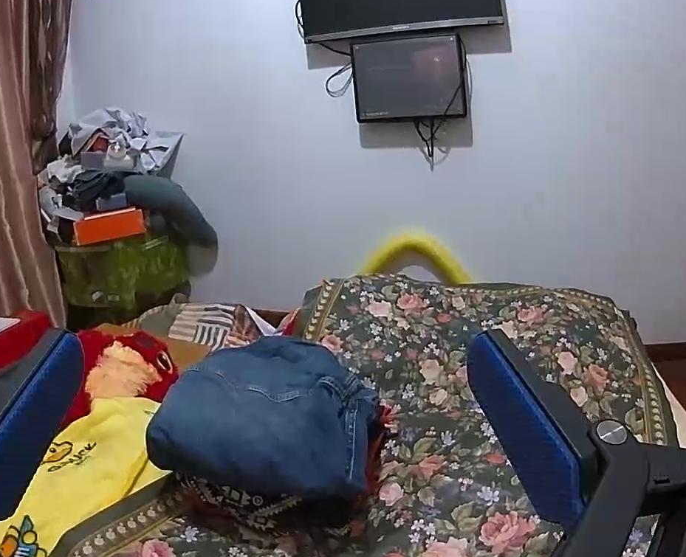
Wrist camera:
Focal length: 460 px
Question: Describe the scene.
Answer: A folded denim item and a yellow garment lie on a bed with a floral cover, near something red and fluffy. Behind the bed, a screen and a dark panel hang on a pale wall, and a pile of clothes and boxes sits in the corner by a curtain. The gripper's two blue-padded jaws are visible at the sides.

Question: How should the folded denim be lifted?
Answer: Grip the whole stack firmly, keeping it level.

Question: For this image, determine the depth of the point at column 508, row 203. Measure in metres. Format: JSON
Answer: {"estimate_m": 1.56}

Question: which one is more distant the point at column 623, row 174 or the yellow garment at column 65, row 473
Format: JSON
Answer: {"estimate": "point at column 623, row 174"}

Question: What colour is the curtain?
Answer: The curtain is a pinkish brown.

